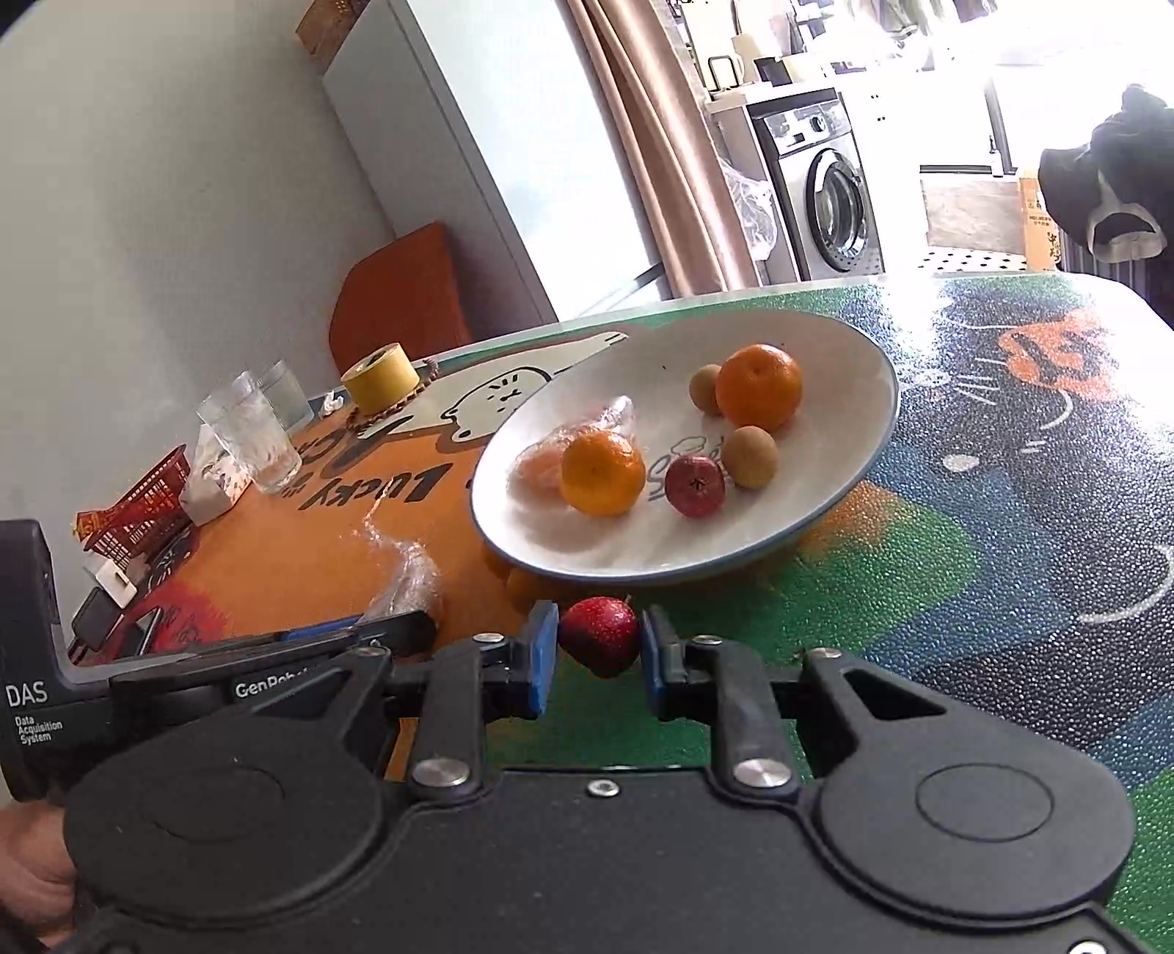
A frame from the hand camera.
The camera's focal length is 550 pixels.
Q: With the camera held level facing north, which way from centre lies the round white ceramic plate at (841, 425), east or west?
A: East.
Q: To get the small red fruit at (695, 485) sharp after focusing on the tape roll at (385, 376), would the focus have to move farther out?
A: No.
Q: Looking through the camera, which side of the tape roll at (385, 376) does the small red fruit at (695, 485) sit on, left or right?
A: Right.
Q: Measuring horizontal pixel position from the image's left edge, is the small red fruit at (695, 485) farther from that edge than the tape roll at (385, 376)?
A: Yes.
